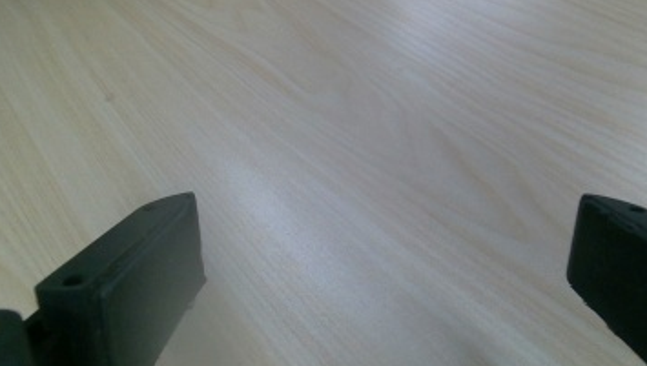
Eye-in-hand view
- So is pixel (494, 162) further from the camera than 300 mm, would you say?
A) No
B) Yes
- A)
- distance from camera to pixel (106, 223)?
A) 176 mm
B) 310 mm
C) 99 mm
- A)
- distance camera pixel (432, 274)
A) 150 mm
B) 83 mm
C) 270 mm
- A)
- distance from pixel (121, 4) to pixel (613, 66)?
A) 167 mm
B) 309 mm
- B)
- Pixel (423, 279) is how far from the camera?
A) 461 mm
B) 316 mm
C) 217 mm
D) 149 mm
- D)
- Range to pixel (174, 0)?
A) 158 mm
B) 274 mm
- B)
- I want to know how far pixel (121, 4) is from the camera.
A) 150 mm
B) 506 mm
C) 276 mm
- C)
- camera to pixel (613, 66) distance pls
A) 290 mm
B) 102 mm
C) 145 mm
D) 205 mm
- D)
